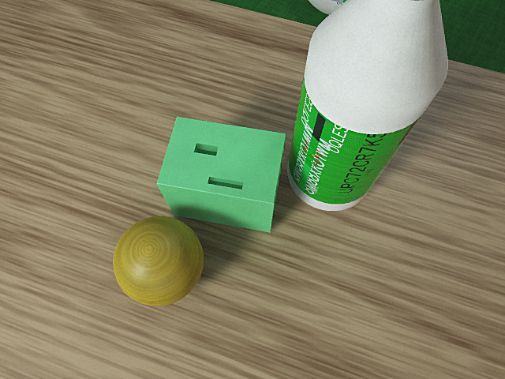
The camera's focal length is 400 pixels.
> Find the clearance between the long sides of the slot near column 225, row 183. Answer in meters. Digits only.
0.005
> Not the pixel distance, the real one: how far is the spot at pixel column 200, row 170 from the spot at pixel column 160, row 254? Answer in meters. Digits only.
0.058
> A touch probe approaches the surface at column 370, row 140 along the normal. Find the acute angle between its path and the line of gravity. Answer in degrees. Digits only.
90
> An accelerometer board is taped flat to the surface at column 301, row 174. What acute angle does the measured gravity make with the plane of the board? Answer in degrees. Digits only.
0
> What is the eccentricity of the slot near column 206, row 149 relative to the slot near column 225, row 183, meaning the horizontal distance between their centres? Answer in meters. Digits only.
0.028
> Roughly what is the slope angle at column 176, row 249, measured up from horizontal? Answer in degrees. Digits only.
34
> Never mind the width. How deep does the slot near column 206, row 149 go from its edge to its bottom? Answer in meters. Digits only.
0.009
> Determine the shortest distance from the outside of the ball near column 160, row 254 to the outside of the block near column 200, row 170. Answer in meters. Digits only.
0.012
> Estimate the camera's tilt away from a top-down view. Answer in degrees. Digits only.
23
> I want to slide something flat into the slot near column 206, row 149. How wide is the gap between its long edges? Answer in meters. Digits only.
0.007
